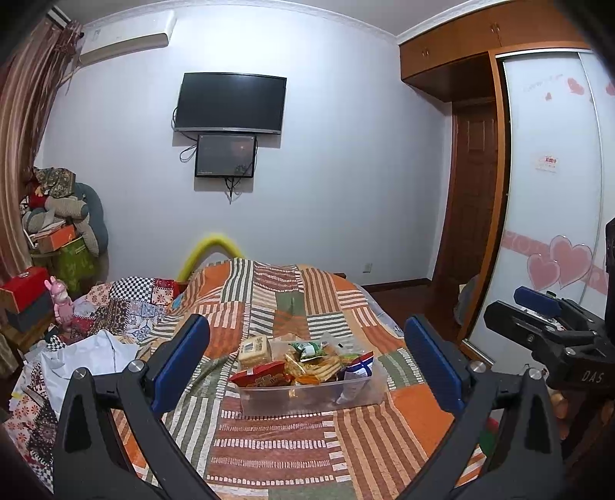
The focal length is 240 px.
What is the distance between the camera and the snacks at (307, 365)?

~0.390 metres.

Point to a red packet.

(263, 379)

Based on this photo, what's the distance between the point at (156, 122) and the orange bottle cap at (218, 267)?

Not in this picture.

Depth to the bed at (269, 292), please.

~0.804 metres.

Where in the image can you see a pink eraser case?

No pink eraser case visible.

